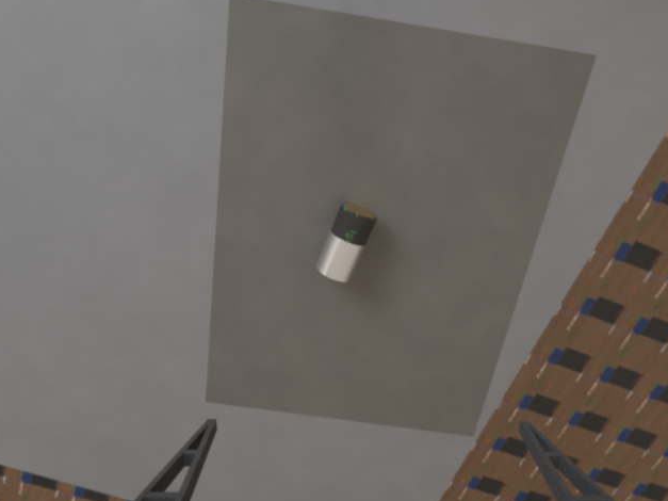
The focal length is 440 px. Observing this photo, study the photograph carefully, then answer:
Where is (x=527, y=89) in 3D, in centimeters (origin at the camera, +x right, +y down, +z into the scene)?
(15.6, -13.0, 35.3)

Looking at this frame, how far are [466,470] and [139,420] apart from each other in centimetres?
137.2

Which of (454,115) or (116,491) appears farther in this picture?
(116,491)

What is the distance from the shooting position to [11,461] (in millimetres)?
491

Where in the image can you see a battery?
(345, 242)

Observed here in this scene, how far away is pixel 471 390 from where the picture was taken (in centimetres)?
45.1

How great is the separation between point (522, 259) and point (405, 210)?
0.12 metres

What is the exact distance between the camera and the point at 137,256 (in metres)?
0.41

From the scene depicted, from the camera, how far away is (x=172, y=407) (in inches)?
18.25

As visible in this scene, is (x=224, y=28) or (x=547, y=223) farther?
(x=547, y=223)

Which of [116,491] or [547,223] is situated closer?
[547,223]

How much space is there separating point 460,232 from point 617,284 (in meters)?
1.14

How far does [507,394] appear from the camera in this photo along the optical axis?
1.41 m

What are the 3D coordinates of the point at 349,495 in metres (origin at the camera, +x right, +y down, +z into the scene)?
(0.018, 0.280, 0.502)

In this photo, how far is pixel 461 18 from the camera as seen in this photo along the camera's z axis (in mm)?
337

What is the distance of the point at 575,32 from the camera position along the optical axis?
13.33 inches

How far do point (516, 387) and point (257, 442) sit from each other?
116.0 centimetres

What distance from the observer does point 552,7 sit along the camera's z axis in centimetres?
33.3
